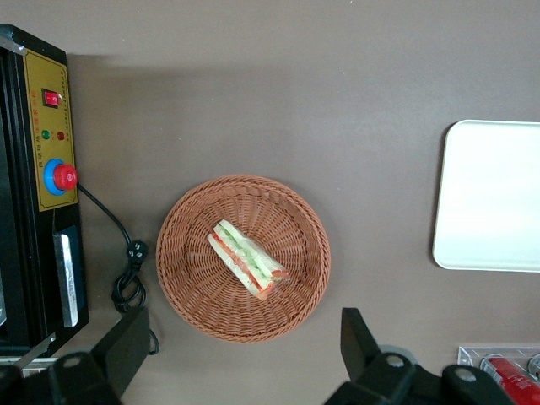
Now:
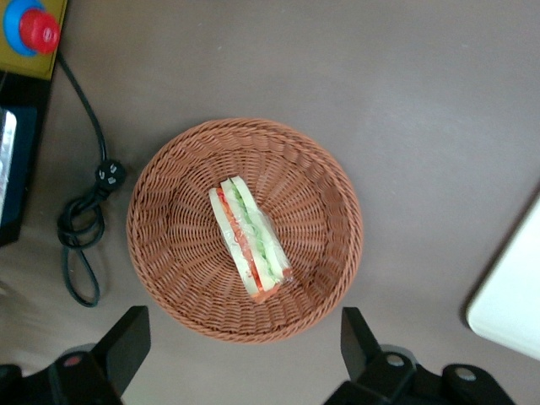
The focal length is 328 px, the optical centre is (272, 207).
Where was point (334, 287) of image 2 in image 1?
[320, 272]
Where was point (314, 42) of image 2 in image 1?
[240, 110]
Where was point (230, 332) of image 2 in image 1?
[260, 333]
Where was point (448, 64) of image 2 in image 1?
[337, 88]
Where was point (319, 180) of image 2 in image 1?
[279, 201]
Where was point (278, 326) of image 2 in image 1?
[292, 317]
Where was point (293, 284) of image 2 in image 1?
[293, 282]
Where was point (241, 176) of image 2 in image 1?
[225, 218]
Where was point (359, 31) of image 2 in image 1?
[268, 91]
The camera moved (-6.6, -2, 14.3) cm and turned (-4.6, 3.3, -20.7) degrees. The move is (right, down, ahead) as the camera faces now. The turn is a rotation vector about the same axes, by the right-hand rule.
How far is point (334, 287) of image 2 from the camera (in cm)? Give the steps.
Match in image 1: (320, 272)
Lens distortion: small
Without the rotation = (320, 272) rotated by (4.6, -3.3, 20.7) degrees = (280, 254)
Disparity in x = 280 − 334 = -54 px
Pixels from centre = 280 − 272 = 8 px
Depth = (focal length × move right − pixels from centre × move ahead) / disparity = (328 × (-6.6) − 8 × 14.3) / (-54) = (-2164.8 − 114.4) / (-54) = -2279.2 / (-54) = 42.2 cm
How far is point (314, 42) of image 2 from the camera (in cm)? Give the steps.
Match in image 1: (240, 110)
Lens distortion: small
Without the rotation = (240, 110) rotated by (4.6, -3.3, 20.7) degrees = (263, 72)
Disparity in x = 263 − 314 = -51 px
Pixels from centre = 263 − 272 = -9 px
Depth = (focal length × move right − pixels from centre × move ahead) / disparity = (328 × (-6.6) − (-9) × 14.3) / (-51) = (-2164.8 − (-128.7)) / (-51) = -2036.1 / (-51) = 39.9 cm
